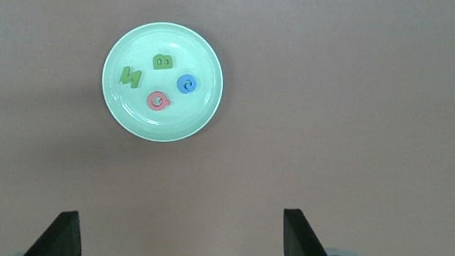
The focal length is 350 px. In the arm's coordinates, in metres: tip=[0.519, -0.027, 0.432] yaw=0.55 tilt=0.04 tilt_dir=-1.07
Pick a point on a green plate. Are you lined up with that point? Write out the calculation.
Green plate: pixel (162, 81)
Going straight down, the gripper lands at: (196, 87)
Error right in the picture: about -0.056 m
Error up in the picture: about 0.010 m
Picture right, in the arm's axes = (cos(yaw), sin(yaw)) = (cos(0.55), sin(0.55)) = (0.853, 0.523)
Picture up, in the arm's axes = (-sin(yaw), cos(yaw)) = (-0.523, 0.853)
Move = error right * picture right + error up * picture up = -0.056 * (0.853, 0.523) + 0.010 * (-0.523, 0.853) = (-0.053, -0.021) m
Goal = tip + move = (0.519, -0.027) + (-0.053, -0.021) = (0.466, -0.048) m
Distance to move = sqrt((-0.053)^2 + (-0.021)^2) = 0.057 m
Lined up (within 0.02 m)? 0.057 >= 0.02, so no
